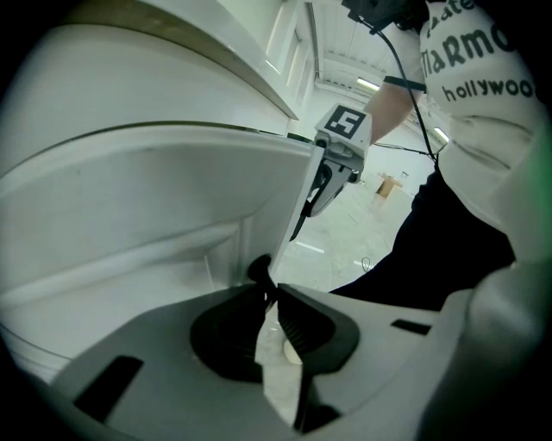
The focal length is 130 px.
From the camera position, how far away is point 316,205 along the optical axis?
186 millimetres

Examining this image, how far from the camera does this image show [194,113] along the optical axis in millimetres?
131

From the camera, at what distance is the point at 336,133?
0.522 feet

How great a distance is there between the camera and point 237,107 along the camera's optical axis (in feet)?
0.667

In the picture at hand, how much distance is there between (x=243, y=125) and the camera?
0.840 ft

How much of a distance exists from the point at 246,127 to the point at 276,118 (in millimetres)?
220

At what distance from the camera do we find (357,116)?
138 millimetres

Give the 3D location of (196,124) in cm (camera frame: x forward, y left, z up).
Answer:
(15.0, 11.6, 14.5)

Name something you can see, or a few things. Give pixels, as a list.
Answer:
- small black knob [258,269]

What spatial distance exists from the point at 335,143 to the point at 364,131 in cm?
4.7

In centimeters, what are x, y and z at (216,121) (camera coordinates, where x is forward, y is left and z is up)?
(17.6, 9.8, 16.9)

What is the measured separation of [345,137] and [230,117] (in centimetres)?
20.7

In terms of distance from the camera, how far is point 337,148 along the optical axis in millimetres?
172

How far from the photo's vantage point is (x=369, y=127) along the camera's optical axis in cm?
13.3

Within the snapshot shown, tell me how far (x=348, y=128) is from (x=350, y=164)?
53 millimetres
